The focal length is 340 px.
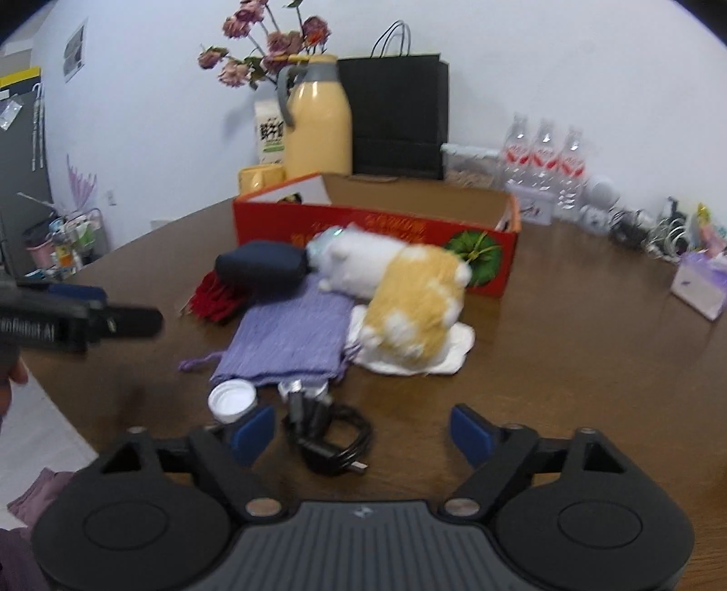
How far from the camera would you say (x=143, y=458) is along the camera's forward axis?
0.216 ft

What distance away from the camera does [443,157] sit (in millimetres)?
630

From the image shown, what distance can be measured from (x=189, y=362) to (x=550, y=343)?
289 mm

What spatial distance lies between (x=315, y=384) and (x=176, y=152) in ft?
4.072

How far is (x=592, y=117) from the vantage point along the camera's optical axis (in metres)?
0.507

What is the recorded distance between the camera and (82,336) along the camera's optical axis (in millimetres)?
116

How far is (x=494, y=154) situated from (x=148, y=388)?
640mm

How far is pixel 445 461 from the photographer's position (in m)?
0.169

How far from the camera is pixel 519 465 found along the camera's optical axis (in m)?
0.070

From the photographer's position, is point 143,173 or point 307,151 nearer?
point 307,151

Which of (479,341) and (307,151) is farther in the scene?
(307,151)

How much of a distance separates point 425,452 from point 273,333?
131mm

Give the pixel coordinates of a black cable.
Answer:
(330, 437)

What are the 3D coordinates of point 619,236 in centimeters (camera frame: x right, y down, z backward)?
(55.7, -20.1, -56.2)

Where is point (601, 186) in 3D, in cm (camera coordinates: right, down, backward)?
(49.9, -29.8, -53.4)

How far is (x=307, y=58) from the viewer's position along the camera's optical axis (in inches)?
18.89

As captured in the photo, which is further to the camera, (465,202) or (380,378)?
(465,202)

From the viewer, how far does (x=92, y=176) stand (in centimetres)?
126.0
